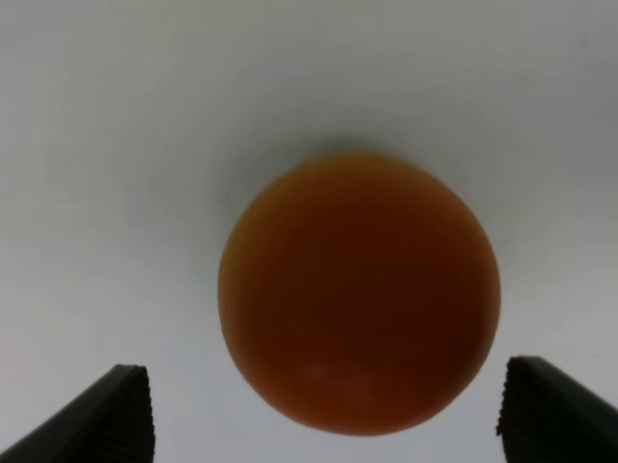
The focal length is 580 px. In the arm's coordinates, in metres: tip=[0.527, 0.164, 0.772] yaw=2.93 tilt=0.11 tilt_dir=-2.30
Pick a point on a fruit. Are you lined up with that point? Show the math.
Fruit: at (359, 300)
Where the gripper would land: (329, 376)
Gap right in the picture ≈ 0.005 m
Gap up in the picture ≈ 0.020 m
Picture right, in the arm's axes = (cos(yaw), sin(yaw)) = (cos(2.93), sin(2.93)) = (-0.978, 0.210)
Picture up, in the arm's axes = (-sin(yaw), cos(yaw)) = (-0.210, -0.978)
Move = gap right × picture right + gap up × picture up = 0.005 × (-0.978, 0.210) + 0.020 × (-0.210, -0.978) = (-0.009, -0.019) m
Goal = tip + move = (0.527, 0.164) + (-0.009, -0.019) = (0.518, 0.145) m
Distance to move = √((-0.009)² + (-0.019)²) = 0.021 m
Lined up (within 0.02 m)? 0.021 ≥ 0.02, so no
